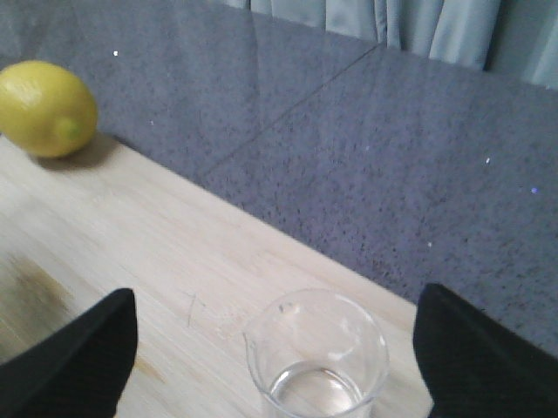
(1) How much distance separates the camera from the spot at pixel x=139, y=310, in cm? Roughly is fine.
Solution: It's about 23 centimetres away.
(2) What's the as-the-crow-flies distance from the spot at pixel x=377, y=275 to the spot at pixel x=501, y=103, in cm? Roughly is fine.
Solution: Roughly 25 centimetres in a straight line.
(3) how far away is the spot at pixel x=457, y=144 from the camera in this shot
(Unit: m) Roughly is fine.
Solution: Roughly 0.36 metres from the viewpoint.
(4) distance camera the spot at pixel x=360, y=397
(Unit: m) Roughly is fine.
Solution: Somewhere near 0.19 metres.
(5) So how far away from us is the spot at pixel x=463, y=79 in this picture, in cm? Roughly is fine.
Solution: I'd say 45 centimetres.
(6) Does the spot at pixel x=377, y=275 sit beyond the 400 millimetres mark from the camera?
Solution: No.
